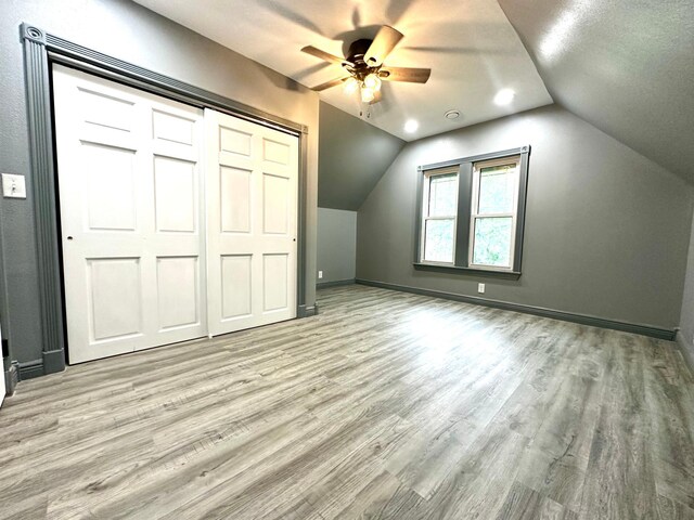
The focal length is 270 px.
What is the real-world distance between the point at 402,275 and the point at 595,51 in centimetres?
357

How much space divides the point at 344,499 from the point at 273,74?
10.7 feet

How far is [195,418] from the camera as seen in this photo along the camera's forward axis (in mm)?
1386

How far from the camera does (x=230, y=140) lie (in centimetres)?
247

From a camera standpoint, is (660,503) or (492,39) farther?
(492,39)

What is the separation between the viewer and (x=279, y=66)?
2625 millimetres

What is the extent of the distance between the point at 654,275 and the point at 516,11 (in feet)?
9.20

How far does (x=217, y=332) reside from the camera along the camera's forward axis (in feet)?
8.22

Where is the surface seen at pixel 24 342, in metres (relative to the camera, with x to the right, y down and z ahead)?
(-1.99, 0.51, 1.69)

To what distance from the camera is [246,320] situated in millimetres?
2701

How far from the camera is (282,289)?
2980 millimetres

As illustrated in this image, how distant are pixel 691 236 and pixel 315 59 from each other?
379cm

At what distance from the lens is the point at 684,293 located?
2525mm

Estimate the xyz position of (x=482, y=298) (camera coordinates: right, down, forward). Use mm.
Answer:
(1923, 548, 3900)

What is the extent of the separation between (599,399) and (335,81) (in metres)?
3.05

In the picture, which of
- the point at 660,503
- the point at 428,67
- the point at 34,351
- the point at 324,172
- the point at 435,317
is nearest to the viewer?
the point at 660,503

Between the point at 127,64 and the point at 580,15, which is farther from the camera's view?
the point at 127,64

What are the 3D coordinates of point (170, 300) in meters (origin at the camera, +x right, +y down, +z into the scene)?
(-1.47, 0.34, 2.28)

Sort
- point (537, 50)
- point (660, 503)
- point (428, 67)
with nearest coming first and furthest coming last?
point (660, 503) < point (537, 50) < point (428, 67)

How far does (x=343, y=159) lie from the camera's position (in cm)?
433

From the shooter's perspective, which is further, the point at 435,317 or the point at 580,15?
the point at 435,317

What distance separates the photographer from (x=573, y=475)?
109cm

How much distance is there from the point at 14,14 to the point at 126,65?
51 cm
